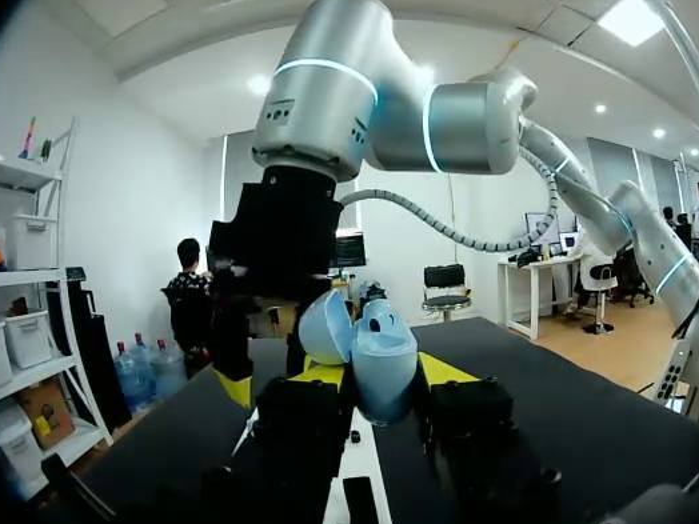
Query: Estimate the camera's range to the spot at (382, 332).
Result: About 10.6 centimeters
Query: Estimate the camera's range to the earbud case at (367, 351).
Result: About 9.9 centimeters
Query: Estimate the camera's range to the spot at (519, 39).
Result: About 130.7 centimeters
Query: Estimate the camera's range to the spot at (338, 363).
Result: About 10.4 centimeters
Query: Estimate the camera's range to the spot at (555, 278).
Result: About 269.9 centimeters
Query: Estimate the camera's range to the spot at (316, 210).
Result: About 20.7 centimeters
